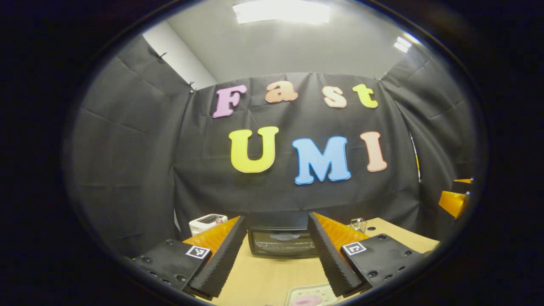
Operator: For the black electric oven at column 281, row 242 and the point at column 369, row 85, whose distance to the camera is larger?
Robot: My answer is the point at column 369, row 85.
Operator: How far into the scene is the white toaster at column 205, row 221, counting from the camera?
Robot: Somewhere near 58.3 centimetres.
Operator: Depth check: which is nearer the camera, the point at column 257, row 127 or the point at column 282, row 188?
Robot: Should be the point at column 282, row 188.
